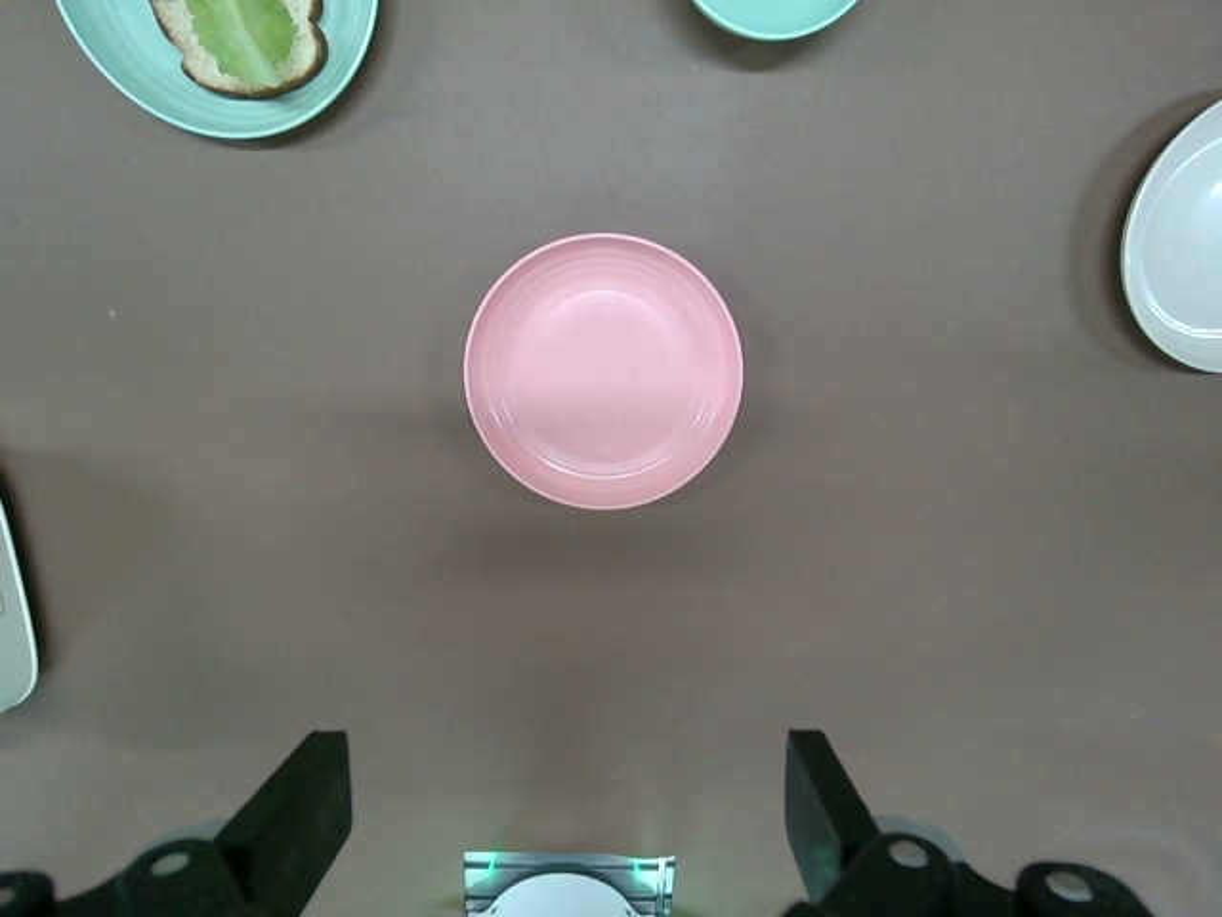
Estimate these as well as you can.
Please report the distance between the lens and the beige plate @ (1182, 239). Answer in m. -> 0.518 m
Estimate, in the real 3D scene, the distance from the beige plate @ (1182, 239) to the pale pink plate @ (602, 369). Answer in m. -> 0.421 m
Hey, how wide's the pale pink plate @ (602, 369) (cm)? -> 19.8 cm
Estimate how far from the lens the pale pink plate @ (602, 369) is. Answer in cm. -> 54.8 cm
